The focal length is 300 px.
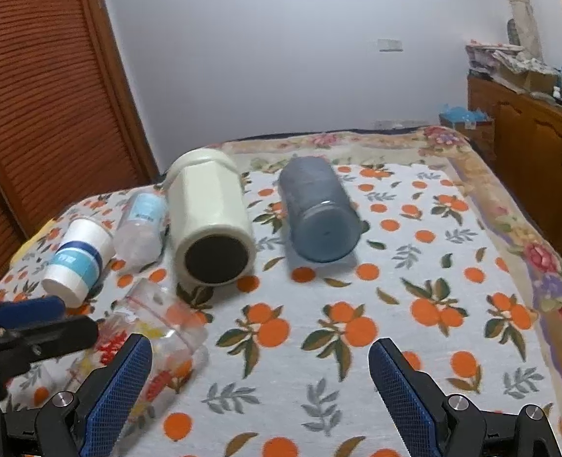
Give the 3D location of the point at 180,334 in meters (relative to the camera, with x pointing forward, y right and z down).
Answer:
(0.169, -0.062, 0.064)

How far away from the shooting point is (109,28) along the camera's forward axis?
1636mm

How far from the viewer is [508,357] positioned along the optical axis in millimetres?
152

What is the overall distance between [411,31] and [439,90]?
48.4 centimetres

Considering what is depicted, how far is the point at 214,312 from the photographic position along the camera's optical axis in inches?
9.29

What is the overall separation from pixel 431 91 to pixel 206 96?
5.467 feet

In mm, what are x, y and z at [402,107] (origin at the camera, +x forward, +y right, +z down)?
(1961, 896, -898)

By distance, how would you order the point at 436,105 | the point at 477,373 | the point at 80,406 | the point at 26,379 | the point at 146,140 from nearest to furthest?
the point at 80,406, the point at 477,373, the point at 26,379, the point at 436,105, the point at 146,140

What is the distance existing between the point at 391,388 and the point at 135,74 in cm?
257.7

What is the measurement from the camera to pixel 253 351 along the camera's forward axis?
0.656 ft

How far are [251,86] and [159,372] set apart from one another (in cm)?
216.8

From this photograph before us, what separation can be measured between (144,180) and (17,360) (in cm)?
143.7

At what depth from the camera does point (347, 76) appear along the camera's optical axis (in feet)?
6.213

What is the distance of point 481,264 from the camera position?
23.0 cm

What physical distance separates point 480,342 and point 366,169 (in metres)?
0.294

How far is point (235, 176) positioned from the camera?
30.3 centimetres

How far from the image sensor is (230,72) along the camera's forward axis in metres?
1.954

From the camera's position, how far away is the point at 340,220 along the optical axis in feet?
0.789

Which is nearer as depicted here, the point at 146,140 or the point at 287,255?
the point at 287,255

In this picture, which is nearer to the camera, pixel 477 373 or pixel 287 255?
pixel 477 373

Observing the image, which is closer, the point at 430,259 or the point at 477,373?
the point at 477,373

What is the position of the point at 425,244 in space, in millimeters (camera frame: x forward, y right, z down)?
(264, 139, 13)

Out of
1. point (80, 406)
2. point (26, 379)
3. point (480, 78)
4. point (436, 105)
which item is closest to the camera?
point (80, 406)
